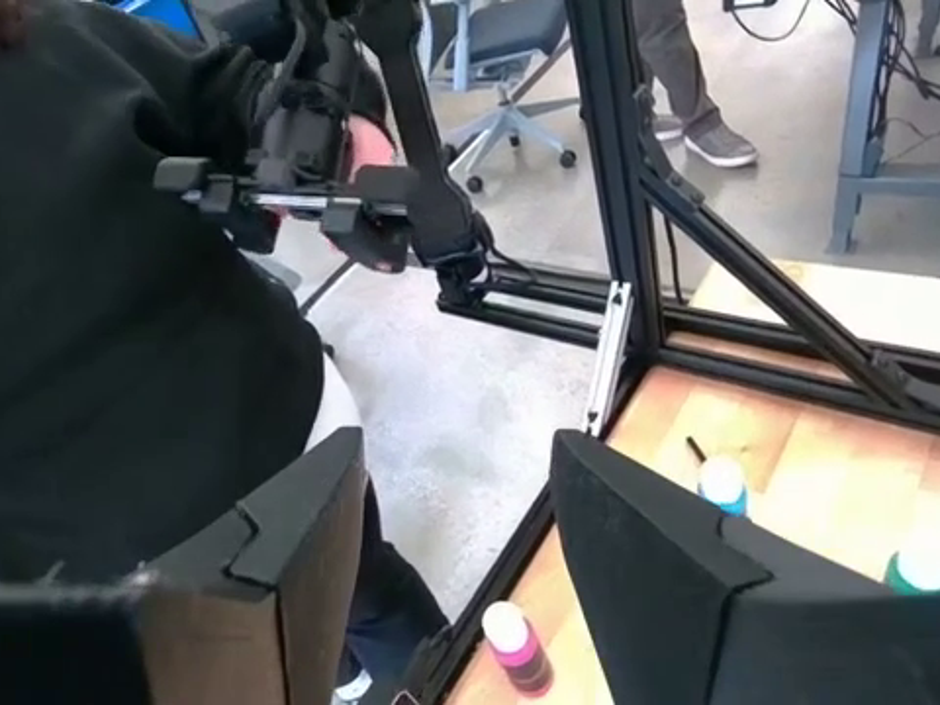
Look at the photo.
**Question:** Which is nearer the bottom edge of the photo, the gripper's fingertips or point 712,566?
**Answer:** Point 712,566.

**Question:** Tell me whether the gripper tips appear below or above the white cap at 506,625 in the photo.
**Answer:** Above.

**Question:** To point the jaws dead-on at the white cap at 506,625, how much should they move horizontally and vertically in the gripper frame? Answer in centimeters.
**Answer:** right: 6, down: 27

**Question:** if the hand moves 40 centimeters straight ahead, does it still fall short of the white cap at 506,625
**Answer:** No.

